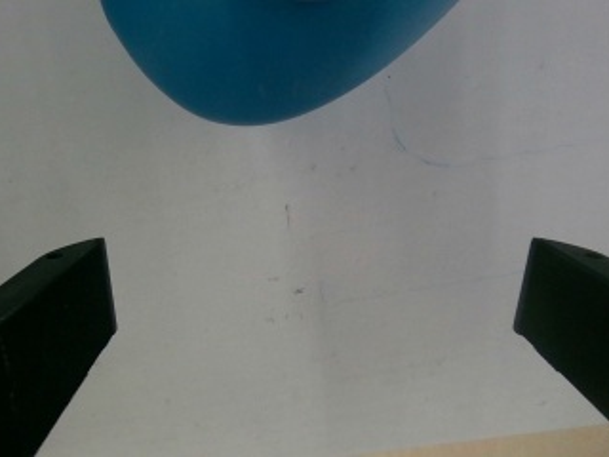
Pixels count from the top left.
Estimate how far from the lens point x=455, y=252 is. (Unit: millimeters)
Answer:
251 millimetres
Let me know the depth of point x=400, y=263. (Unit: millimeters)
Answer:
251 millimetres
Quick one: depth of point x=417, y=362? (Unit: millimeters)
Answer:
272 millimetres
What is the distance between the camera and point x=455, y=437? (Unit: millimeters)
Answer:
293 millimetres
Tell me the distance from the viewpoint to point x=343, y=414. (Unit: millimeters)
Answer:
280 millimetres
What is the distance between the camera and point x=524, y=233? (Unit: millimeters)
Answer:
251 millimetres
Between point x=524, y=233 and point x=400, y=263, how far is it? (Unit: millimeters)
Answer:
74 millimetres
